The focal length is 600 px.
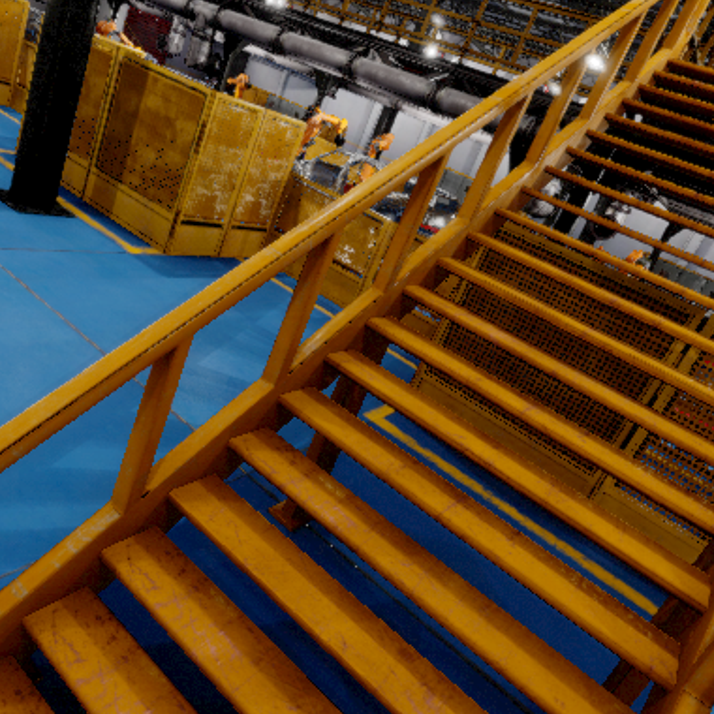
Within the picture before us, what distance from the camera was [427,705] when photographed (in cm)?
227

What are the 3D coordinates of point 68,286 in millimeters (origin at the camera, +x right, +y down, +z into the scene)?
(-2988, -735, 6040)

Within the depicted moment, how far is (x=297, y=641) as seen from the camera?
3.30 metres

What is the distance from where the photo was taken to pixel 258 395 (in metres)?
2.96

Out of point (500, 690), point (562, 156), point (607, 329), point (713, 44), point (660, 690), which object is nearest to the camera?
point (660, 690)

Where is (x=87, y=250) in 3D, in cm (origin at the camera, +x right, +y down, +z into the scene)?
(-329, -130, 712)

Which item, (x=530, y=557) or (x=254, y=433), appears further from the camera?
(x=254, y=433)

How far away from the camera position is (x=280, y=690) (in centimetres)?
230

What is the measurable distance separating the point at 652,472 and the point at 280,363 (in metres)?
1.89

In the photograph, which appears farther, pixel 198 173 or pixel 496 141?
pixel 198 173

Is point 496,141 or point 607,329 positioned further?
point 607,329

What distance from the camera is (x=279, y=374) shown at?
9.77 feet

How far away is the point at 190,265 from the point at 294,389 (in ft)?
18.0

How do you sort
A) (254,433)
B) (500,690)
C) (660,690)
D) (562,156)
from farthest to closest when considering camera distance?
1. (562,156)
2. (500,690)
3. (254,433)
4. (660,690)

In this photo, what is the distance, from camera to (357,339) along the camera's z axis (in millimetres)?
3497

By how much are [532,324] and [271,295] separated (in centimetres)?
387

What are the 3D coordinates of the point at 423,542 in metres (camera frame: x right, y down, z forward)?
(0.49, 1.38, 4.59)

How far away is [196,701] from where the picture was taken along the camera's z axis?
277 cm

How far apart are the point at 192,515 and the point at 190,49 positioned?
14.1 m

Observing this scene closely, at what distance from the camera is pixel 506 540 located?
8.92ft

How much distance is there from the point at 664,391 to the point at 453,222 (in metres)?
2.62

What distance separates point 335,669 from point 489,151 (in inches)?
125

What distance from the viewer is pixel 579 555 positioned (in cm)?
535
